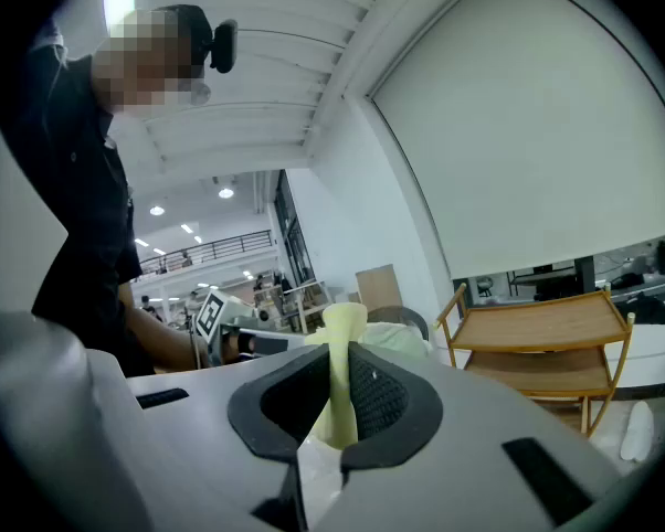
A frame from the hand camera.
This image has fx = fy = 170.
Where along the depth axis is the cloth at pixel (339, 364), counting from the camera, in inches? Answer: Around 3.7 in.
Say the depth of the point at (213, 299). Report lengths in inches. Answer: It's 8.2 in away.
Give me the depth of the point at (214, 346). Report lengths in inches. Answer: Looks like 7.1 in.
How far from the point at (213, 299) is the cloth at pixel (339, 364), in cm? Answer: They're about 20.9 cm apart.
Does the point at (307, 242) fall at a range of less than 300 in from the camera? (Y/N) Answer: Y
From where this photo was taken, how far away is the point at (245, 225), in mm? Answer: 6575 mm from the camera.
